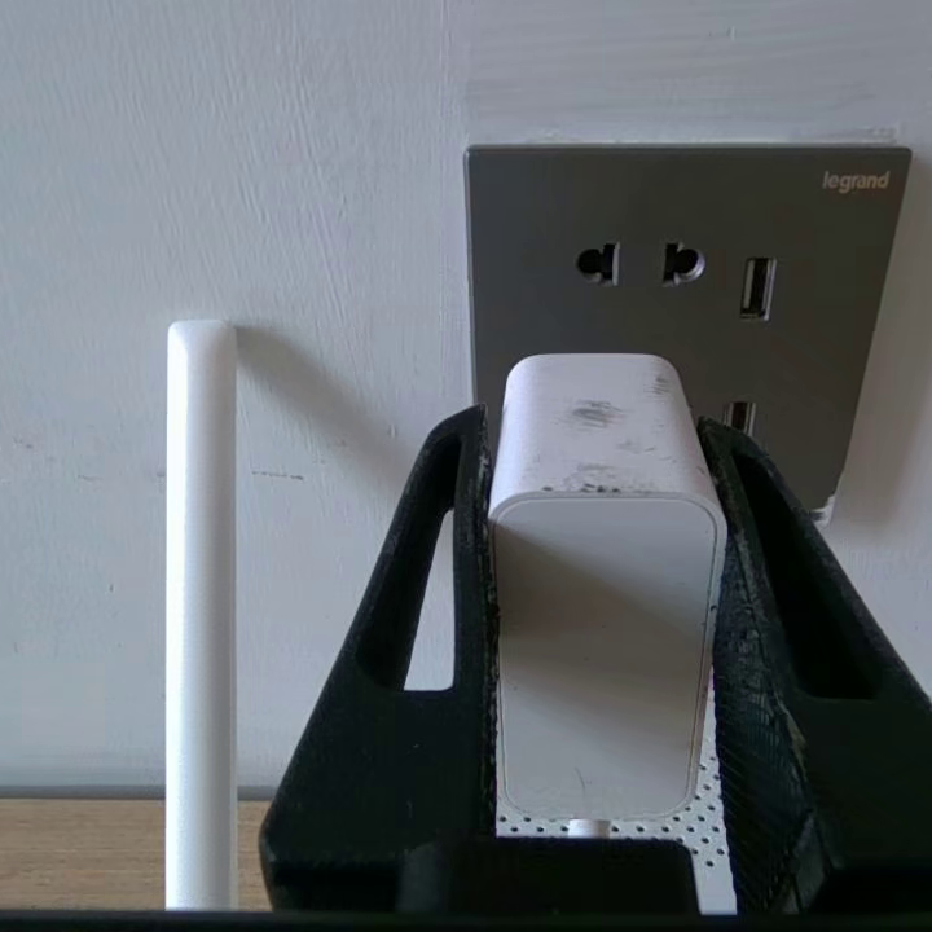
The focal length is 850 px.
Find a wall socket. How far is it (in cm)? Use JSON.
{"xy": [694, 254], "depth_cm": 16.8}
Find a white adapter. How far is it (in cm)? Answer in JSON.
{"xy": [607, 522], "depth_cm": 10.2}
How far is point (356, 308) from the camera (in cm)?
18.0
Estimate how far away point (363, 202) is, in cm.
17.1
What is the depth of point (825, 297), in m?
0.169
